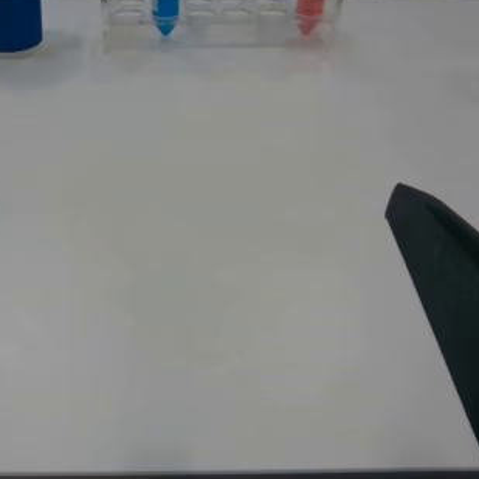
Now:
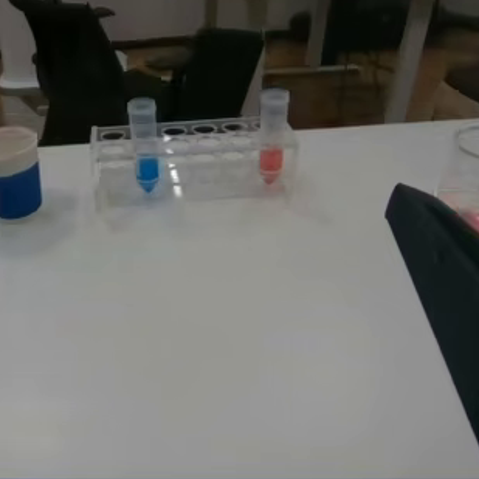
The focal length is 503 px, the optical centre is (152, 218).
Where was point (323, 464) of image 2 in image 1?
[363, 296]
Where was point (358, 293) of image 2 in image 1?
[407, 139]
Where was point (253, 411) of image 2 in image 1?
[280, 241]
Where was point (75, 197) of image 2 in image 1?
[80, 38]
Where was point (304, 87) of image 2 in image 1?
hidden
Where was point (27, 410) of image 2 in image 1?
[10, 227]
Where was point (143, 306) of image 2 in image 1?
[153, 138]
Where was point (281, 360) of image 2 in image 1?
[314, 195]
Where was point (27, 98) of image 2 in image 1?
out of view
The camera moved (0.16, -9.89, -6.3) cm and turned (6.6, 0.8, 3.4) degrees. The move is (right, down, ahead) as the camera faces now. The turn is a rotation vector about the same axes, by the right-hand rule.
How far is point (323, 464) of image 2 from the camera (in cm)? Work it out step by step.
In image 1: (363, 296)
Lens distortion: small
Without the rotation = (363, 296) rotated by (-6.6, -0.8, -3.4) degrees = (366, 343)
Disparity in y = 343 − 464 = -121 px
Pixels from centre = 343 − 218 = 125 px
Depth = (focal length × move down − pixels from centre × move ahead) ÷ disparity = (503 × (-9.89) − 125 × (-6.3)) ÷ (-121) = (-4974.67 − (-787.5)) ÷ (-121) = -4187.17 ÷ (-121) = 34.6 cm
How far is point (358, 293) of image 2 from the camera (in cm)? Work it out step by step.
In image 1: (407, 139)
Lens distortion: small
Without the rotation = (407, 139) rotated by (-6.6, -0.8, -3.4) degrees = (392, 183)
Disparity in y = 183 − 293 = -110 px
Pixels from centre = 183 − 218 = -35 px
Depth = (focal length × move down − pixels from centre × move ahead) ÷ disparity = (503 × (-9.89) − (-35) × (-6.3)) ÷ (-110) = (-4974.67 − 220.5) ÷ (-110) = -5195.17 ÷ (-110) = 47.2 cm
